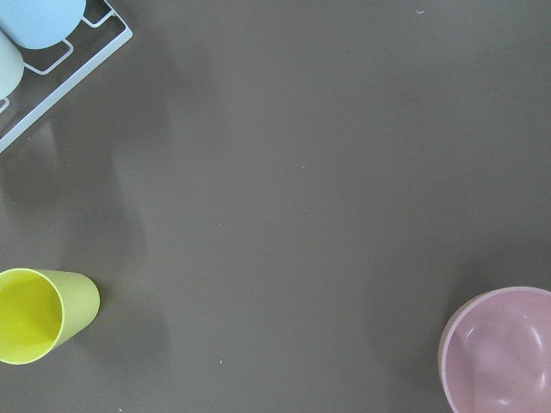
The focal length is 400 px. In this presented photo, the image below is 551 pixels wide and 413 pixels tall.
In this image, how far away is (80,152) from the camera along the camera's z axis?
0.40 m

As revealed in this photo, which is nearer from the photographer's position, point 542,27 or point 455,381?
point 455,381

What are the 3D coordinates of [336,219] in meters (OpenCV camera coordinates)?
(0.058, 0.011, 0.386)

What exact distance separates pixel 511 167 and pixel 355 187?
0.495ft

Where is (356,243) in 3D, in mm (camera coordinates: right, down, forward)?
(77, 34, 384)

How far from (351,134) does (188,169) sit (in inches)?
6.44

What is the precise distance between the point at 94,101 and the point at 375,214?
0.996ft

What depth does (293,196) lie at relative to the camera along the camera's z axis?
0.39 meters

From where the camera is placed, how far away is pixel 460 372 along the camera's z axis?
36.7 cm

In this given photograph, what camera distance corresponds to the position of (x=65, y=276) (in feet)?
1.14

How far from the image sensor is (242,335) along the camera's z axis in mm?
380

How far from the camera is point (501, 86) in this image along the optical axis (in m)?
0.39

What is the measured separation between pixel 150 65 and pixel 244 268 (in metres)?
0.23

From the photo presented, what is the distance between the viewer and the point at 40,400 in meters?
0.38

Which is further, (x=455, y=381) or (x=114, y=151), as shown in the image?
(x=114, y=151)

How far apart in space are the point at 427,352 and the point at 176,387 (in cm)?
23.8

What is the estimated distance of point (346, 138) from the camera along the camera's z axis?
393 millimetres

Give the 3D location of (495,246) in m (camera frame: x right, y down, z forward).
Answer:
(0.209, 0.036, 0.380)

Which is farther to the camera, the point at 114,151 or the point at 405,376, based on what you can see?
the point at 114,151

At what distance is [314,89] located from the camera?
0.40 m

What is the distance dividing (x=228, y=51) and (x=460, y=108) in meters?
0.24
